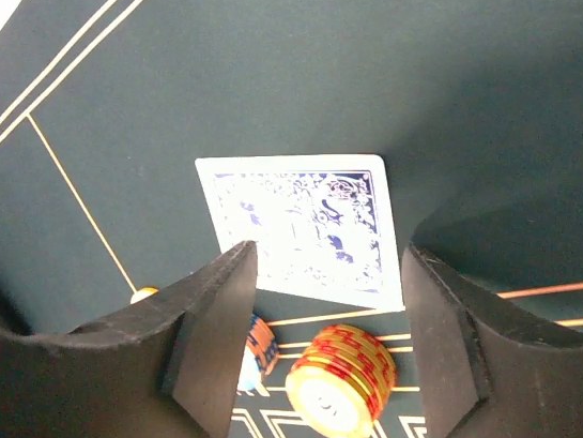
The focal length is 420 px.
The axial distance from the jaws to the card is 0.019 m.
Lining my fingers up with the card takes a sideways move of 0.006 m left.
